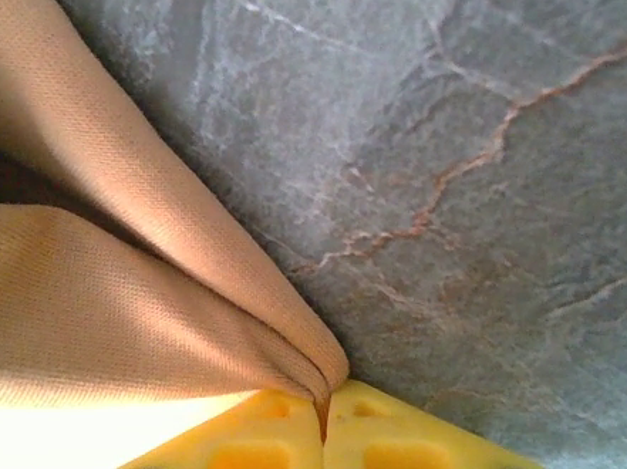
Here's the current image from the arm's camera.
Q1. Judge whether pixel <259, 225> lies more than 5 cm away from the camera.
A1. Yes.

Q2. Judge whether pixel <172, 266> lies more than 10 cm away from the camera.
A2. No.

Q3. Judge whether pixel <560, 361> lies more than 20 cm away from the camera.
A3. No.

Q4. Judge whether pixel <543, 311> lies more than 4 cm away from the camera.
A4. Yes.

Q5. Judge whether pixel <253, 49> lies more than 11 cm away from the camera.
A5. No.

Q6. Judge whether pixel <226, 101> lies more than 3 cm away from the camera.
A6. Yes.

